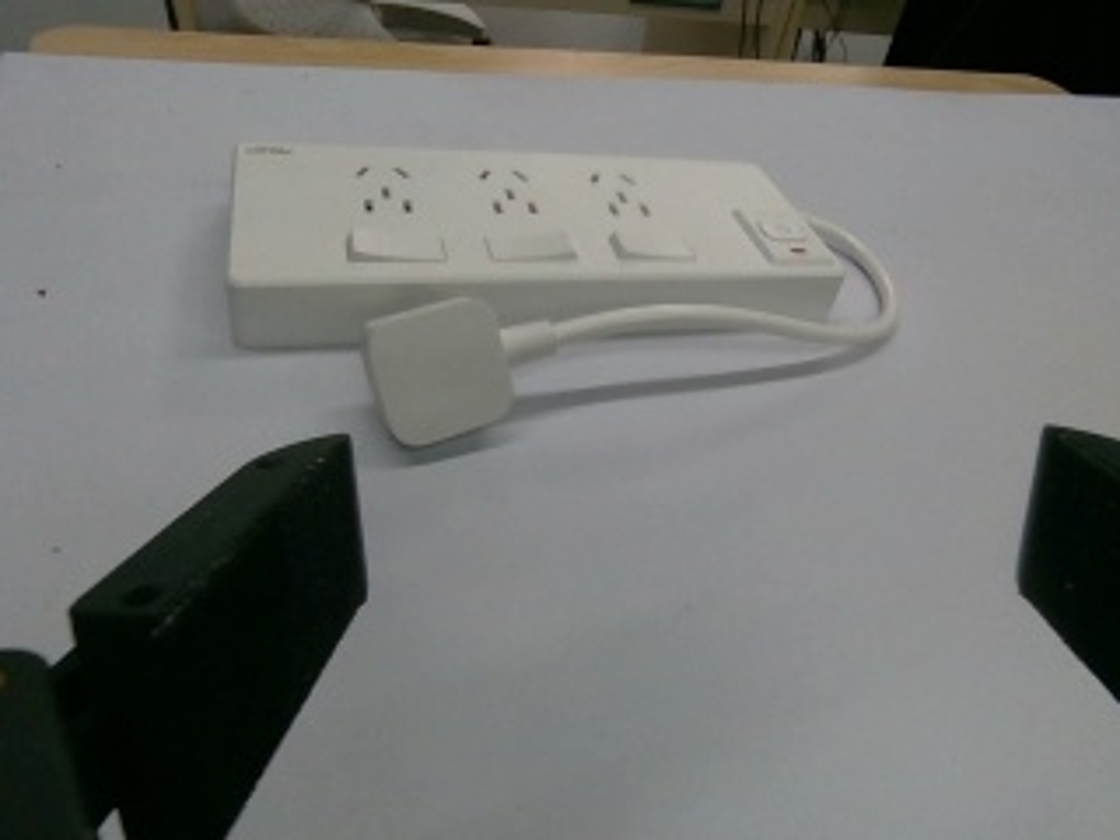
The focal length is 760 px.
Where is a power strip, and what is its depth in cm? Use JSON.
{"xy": [379, 232], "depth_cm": 24.1}
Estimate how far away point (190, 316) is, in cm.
23.5
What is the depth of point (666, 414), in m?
0.24
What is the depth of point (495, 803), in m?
0.15
